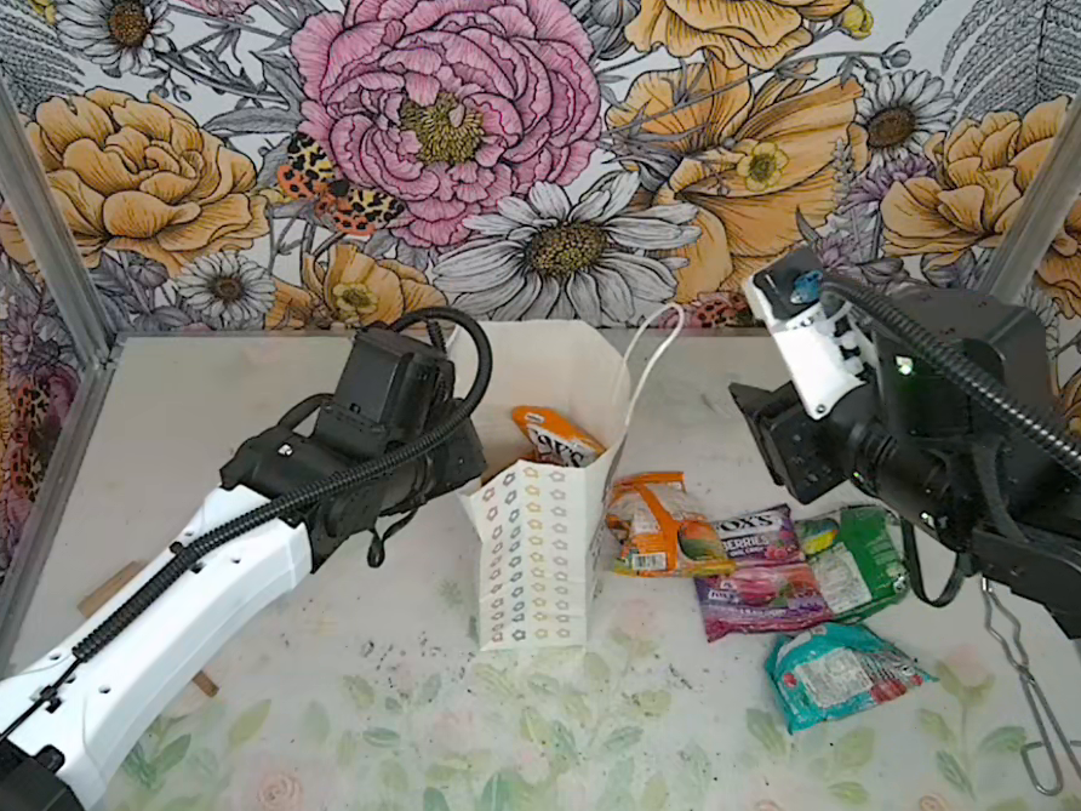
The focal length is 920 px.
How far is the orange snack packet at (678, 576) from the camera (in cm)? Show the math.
Endpoints: (622, 581), (733, 572)
Actual span ≈ 12.1 cm
Span in the image = √((733 − 622)² + (581 − 572)²) = 111 px
Distance = focal length × actual span ÷ span in the image = 920 × 12.1 ÷ 111 = 100.3 cm
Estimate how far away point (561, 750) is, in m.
0.89
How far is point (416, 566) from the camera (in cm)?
102.7
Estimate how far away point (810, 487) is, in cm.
55.8
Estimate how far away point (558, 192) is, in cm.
110.7
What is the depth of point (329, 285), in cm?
121.8
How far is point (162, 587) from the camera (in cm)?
49.1
